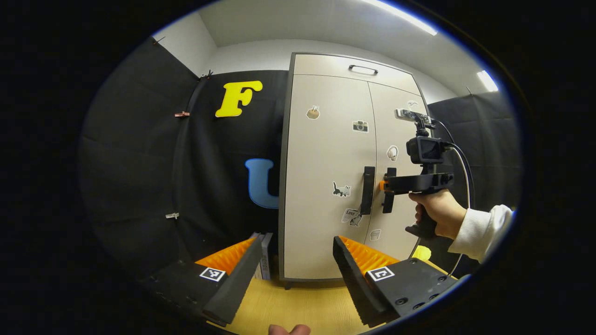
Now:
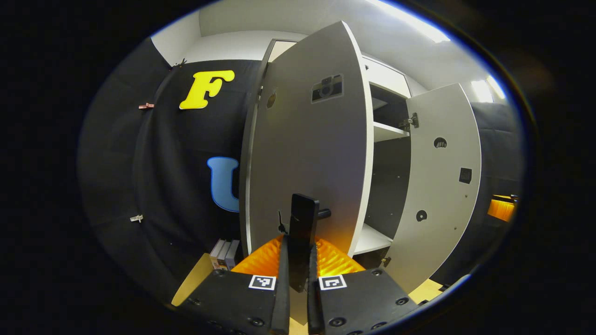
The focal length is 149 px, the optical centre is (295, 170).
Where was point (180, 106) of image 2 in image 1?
[216, 114]
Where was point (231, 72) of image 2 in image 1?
[259, 83]
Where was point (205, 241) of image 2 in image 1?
[237, 234]
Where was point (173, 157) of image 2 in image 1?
[212, 159]
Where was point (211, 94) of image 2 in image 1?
[244, 103]
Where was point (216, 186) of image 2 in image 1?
[253, 185]
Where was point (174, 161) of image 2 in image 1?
[213, 162]
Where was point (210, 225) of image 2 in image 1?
[245, 221]
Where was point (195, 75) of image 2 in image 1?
[226, 86]
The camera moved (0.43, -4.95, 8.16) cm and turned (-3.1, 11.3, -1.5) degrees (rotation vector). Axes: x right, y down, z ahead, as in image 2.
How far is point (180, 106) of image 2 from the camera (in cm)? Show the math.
In image 1: (216, 114)
Lens distortion: too large to triangulate
Estimated depth ~ 57.0 cm
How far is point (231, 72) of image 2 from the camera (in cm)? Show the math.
In image 1: (259, 83)
Lens distortion: too large to triangulate
Estimated depth ~ 62.6 cm
